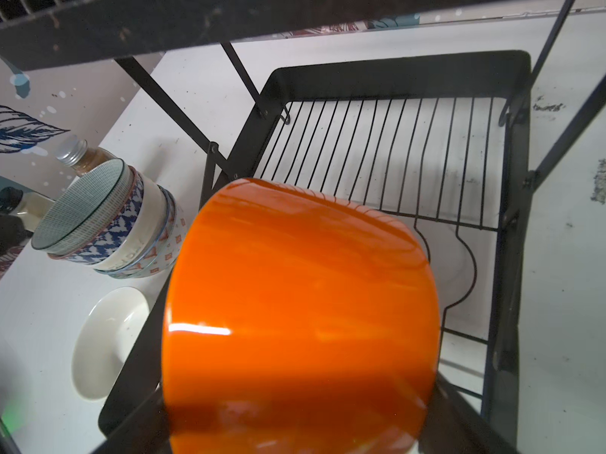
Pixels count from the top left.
Question: I'm wondering how far the white bowl at <109, 341> is from the black dish rack at <397, 75>.
Answer: 18.7 in

Question: How far back from the lens is the black dish rack at <397, 75>?
Answer: 11.2 in

Question: How far does the white bowl at <109, 341> lie from the point of view of this shot?
Answer: 13.5 in

Question: What's nearer the camera in this picture, the spot at <109, 321> or the orange bowl at <298, 314>?
Answer: The orange bowl at <298, 314>

Question: Please compute the straight-line distance between the orange bowl at <298, 314> and the spot at <395, 436>.
Answer: 1.8 in

Question: Which is closest to the camera between the spot at <395, 436> and the spot at <377, 170>?
Answer: The spot at <395, 436>

Question: Hey, which is nearer the camera, the spot at <200, 268> or the spot at <133, 333>?
Answer: The spot at <200, 268>

Question: Find the depth of the spot at <268, 311>.
Answer: 2.7 in

